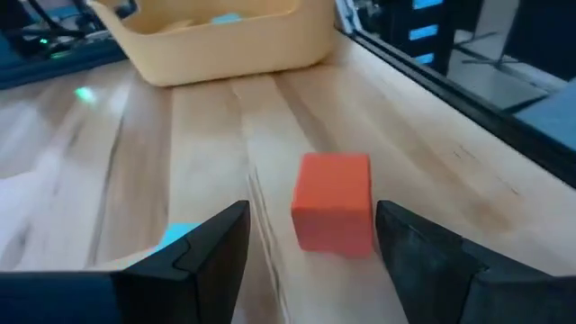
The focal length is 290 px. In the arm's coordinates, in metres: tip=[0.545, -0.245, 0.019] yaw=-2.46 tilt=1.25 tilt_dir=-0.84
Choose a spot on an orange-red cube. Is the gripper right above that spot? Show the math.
Orange-red cube: at (333, 214)
Where the gripper would land: (316, 215)
Gap right in the picture ≈ 0.005 m
Gap up in the picture ≈ -0.003 m
Picture right, in the arm's axes = (cos(yaw), sin(yaw)) = (cos(-2.46), sin(-2.46)) = (-0.777, -0.630)
Picture up, in the arm's axes = (-sin(yaw), cos(yaw)) = (0.630, -0.777)
Move = gap right * picture right + gap up * picture up = 0.005 * (-0.777, -0.630) + (-0.003) * (0.630, -0.777) = (-0.006, -0.001) m
New position = tip + move = (0.545, -0.245) + (-0.006, -0.001) = (0.539, -0.246) m
Length of the move = sqrt((-0.006)^2 + (-0.001)^2) = 0.006 m
Lined up (within 0.02 m)? 0.006 < 0.02, so yes
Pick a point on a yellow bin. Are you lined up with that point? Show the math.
Yellow bin: at (226, 37)
Where the gripper would land: (316, 215)
Gap right in the picture ≈ -0.059 m
Gap up in the picture ≈ 0.173 m
Picture right, in the arm's axes = (cos(yaw), sin(yaw)) = (cos(-2.46), sin(-2.46)) = (-0.777, -0.630)
Picture up, in the arm's axes = (-sin(yaw), cos(yaw)) = (0.630, -0.777)
Move = gap right * picture right + gap up * picture up = -0.059 * (-0.777, -0.630) + 0.173 * (0.630, -0.777) = (0.155, -0.097) m
New position = tip + move = (0.545, -0.245) + (0.155, -0.097) = (0.700, -0.342) m
Length of the move = sqrt(0.155^2 + (-0.097)^2) = 0.183 m
Lined up (within 0.02 m)? 0.183 >= 0.02, so no
